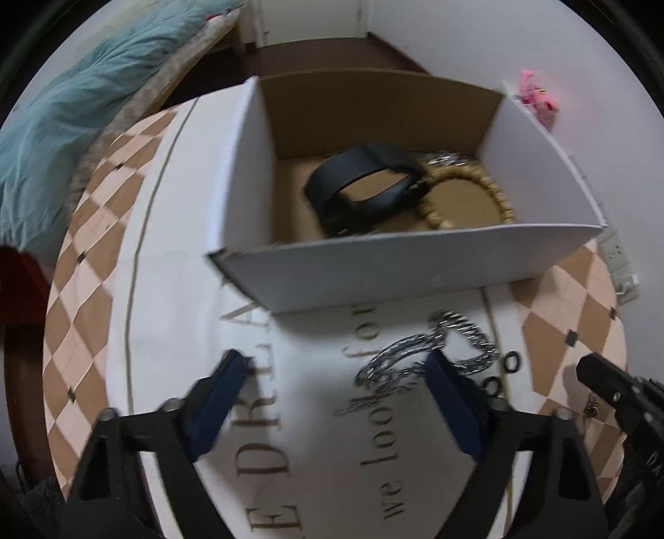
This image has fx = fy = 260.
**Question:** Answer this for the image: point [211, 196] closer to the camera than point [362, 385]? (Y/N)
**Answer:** N

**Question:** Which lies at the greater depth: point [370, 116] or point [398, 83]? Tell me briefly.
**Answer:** Between point [370, 116] and point [398, 83], the more distant from the lens is point [370, 116].

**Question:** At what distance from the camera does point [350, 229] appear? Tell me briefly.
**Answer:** In camera coordinates, point [350, 229] has a depth of 13.8 cm.

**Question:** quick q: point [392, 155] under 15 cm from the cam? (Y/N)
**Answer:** Y

